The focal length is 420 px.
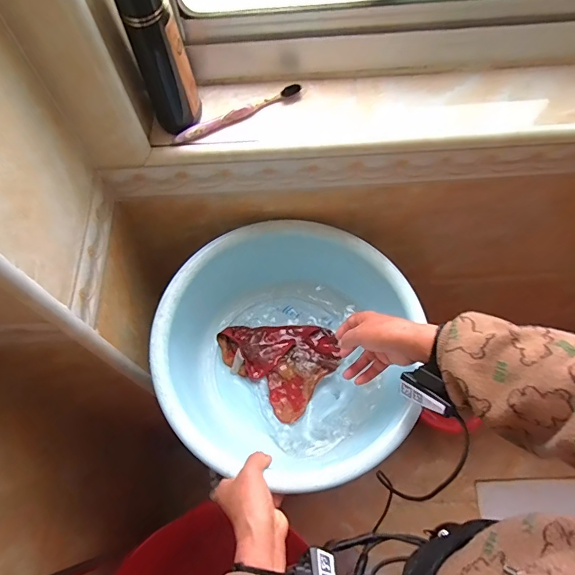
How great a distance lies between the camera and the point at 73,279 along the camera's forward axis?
0.468 metres

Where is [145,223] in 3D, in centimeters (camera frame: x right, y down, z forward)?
(-22.3, -10.1, 65.3)

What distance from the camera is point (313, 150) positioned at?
1.774ft

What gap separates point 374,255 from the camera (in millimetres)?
636

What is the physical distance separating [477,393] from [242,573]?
28.4 centimetres

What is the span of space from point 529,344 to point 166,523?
35.43 inches

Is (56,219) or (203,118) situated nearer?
(56,219)

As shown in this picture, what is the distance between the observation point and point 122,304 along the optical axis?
0.603m

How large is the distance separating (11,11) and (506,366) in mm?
564

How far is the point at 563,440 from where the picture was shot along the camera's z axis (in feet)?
1.159

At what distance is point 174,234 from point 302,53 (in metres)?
0.333

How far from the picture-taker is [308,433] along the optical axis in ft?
2.081

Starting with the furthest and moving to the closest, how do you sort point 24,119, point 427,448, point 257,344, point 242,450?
1. point 427,448
2. point 257,344
3. point 242,450
4. point 24,119

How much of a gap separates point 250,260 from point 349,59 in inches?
13.79

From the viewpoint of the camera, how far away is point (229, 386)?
0.667 m

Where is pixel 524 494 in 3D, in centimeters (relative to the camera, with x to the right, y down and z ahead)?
(65.0, 56.8, 114.0)

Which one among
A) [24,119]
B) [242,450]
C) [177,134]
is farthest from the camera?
[242,450]

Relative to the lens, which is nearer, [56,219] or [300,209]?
[56,219]

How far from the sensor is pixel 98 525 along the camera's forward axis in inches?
31.35

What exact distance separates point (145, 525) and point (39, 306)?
27.74 inches

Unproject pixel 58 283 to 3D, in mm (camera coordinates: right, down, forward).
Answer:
(-243, -5, 440)

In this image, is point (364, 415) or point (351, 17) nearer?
point (351, 17)

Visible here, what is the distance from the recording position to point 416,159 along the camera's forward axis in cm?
55.6
